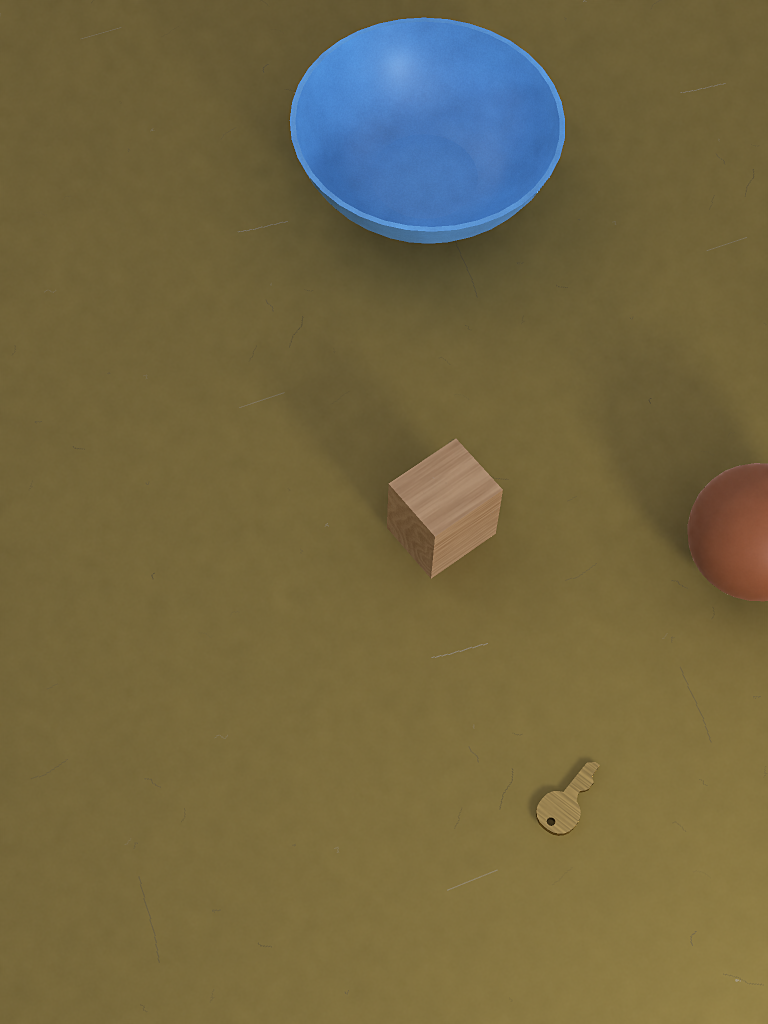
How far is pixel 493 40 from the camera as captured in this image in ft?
3.065

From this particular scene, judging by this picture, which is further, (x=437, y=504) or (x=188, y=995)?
(x=437, y=504)

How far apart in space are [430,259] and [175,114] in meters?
0.178

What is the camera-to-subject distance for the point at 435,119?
96.2 centimetres

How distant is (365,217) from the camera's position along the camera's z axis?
87.3cm

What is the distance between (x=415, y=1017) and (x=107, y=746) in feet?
0.623

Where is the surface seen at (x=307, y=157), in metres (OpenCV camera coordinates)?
(-0.041, -0.192, 0.908)

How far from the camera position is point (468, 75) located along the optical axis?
0.952 m

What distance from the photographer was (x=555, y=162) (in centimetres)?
89.2

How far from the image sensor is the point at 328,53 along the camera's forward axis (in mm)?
925

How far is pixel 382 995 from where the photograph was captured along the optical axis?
73.7 centimetres

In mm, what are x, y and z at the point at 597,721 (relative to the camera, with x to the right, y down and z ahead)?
(102, 100, 799)

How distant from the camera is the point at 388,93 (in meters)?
0.956

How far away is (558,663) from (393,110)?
34.6 centimetres

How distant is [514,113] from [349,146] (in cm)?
9.5

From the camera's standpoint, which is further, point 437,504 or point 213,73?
point 213,73

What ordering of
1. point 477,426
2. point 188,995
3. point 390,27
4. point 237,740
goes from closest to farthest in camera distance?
point 188,995, point 237,740, point 477,426, point 390,27
